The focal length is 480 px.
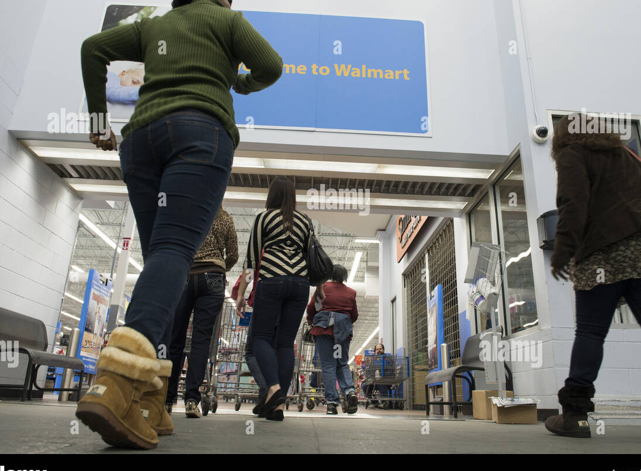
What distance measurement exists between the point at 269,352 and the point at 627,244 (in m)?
2.04

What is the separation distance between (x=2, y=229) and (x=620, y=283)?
605 cm

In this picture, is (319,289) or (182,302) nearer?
(182,302)

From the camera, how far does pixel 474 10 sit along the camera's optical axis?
6.48 meters

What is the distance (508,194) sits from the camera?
5756mm

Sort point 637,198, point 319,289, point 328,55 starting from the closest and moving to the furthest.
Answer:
1. point 637,198
2. point 319,289
3. point 328,55

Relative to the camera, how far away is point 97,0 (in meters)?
6.36

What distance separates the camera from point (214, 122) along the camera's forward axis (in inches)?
60.3

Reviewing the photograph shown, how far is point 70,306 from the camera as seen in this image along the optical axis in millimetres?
27308

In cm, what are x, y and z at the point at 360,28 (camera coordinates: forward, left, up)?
(620, -52, 272)

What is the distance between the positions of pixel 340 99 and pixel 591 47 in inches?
121

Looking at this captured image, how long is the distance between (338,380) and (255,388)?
174 cm

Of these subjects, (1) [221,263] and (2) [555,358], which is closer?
(1) [221,263]

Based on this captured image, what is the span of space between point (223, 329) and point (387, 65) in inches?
170

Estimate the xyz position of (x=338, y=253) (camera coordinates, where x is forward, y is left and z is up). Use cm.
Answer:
(2078, -80, -78)

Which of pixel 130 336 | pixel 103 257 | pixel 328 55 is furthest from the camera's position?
pixel 103 257

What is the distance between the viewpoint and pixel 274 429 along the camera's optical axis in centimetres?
214

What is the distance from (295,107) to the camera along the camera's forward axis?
576cm

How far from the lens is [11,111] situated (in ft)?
18.5

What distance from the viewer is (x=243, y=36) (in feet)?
5.52

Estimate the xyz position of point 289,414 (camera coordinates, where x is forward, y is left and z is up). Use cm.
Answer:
(472, 30, -175)

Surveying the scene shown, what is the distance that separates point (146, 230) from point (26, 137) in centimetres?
511
